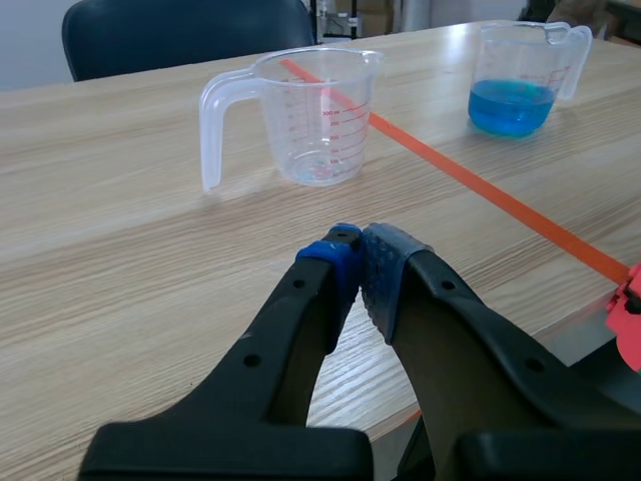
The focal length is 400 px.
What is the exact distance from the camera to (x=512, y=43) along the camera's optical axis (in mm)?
333

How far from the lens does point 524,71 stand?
347 millimetres

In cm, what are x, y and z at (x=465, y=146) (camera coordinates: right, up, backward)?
(13.4, 9.6, -37.2)

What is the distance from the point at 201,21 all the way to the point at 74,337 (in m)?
0.67

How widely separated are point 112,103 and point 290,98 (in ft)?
1.07

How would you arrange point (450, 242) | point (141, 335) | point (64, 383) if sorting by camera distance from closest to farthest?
point (64, 383), point (141, 335), point (450, 242)

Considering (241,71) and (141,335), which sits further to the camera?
(241,71)

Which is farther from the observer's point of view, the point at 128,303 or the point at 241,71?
the point at 241,71

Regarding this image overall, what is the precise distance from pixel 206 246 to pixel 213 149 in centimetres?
7.9

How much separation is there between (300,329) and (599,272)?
23.7 cm

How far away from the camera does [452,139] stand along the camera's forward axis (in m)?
0.38

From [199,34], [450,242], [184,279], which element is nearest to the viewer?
[184,279]

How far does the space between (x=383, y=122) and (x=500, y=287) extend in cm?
24.8

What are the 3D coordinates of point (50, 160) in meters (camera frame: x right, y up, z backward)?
(-0.256, 0.081, -0.365)

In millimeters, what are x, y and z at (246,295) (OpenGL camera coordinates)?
(-45, -28, -229)

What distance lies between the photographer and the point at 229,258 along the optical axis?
0.26 m

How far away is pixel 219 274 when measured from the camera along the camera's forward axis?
24.3 cm

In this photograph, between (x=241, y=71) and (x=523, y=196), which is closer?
(x=241, y=71)

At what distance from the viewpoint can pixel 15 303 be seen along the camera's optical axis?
8.90 inches

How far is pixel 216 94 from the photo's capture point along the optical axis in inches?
10.90

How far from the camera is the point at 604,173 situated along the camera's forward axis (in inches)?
13.01

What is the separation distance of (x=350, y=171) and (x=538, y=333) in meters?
0.18

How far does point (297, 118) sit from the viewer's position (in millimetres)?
274
